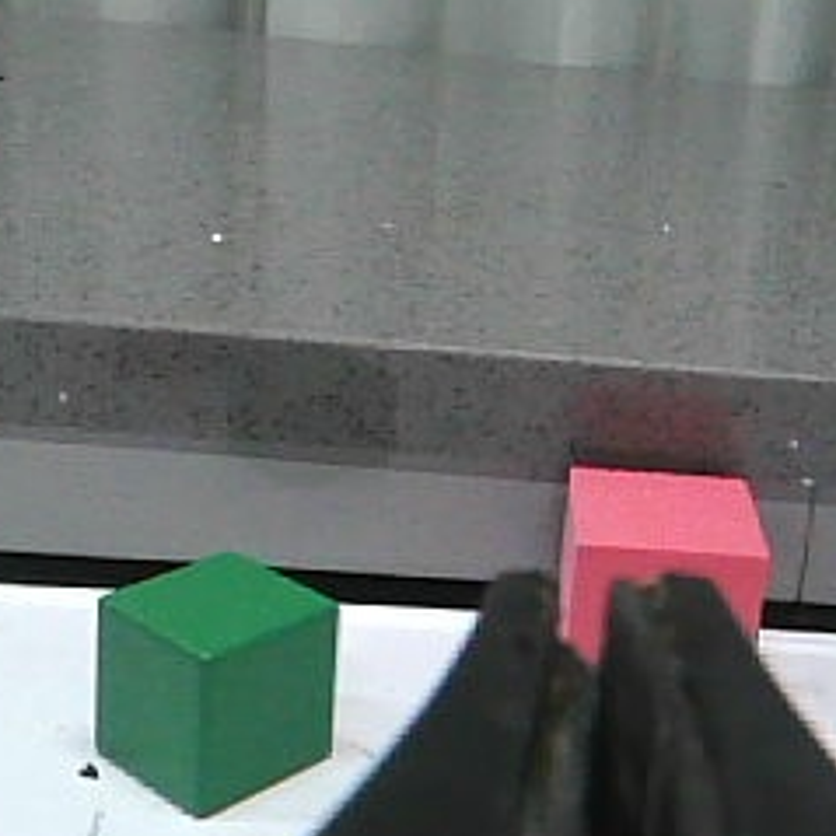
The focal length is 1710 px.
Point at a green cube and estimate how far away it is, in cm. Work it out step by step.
Position in the image: (218, 655)
Edges: (211, 814), (220, 555)
Apparent size = √((220 - 211)² + (814 - 555)²) = 259 px
True size ≈ 7.3 cm
Depth = focal length · true size / apparent size = 1710 · 7.3 / 259 = 48.2 cm
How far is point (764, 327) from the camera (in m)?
0.625
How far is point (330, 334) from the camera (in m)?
0.573
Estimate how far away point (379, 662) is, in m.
0.555
